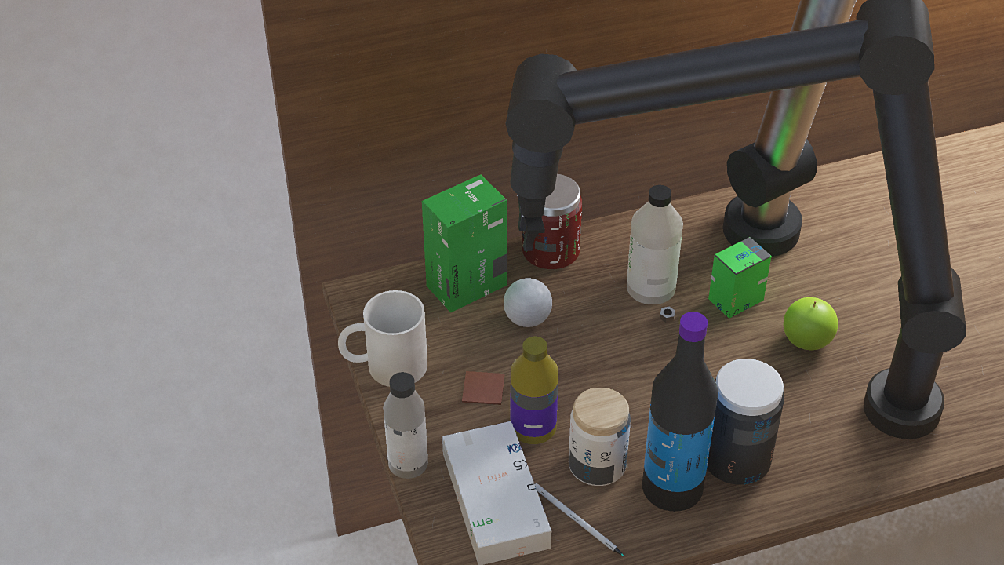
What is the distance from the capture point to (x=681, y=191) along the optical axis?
7.939 ft

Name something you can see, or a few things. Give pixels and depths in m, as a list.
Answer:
- box (496, 493): 1.808 m
- jar (599, 436): 1.793 m

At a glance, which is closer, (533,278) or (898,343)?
(898,343)

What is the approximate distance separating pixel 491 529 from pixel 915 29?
2.447 feet

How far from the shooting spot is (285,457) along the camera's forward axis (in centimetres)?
289.1

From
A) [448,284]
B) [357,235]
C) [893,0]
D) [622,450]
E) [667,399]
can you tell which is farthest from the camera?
[357,235]

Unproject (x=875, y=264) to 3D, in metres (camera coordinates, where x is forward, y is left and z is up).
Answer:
(2.135, -0.534, 0.025)

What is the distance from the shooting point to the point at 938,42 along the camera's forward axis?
2377 mm

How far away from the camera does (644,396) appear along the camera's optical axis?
1964 millimetres

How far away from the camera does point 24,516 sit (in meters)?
2.796

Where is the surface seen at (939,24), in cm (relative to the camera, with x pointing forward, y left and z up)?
(234.9, -68.8, 40.5)

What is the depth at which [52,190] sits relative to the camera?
343.7cm

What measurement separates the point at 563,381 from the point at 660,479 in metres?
0.237

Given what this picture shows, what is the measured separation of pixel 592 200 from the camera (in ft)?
7.768

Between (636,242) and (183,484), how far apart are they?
1.228m

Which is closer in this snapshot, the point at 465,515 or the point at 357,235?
the point at 465,515

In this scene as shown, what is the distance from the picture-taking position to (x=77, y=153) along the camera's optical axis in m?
3.528

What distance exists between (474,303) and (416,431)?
0.319 meters
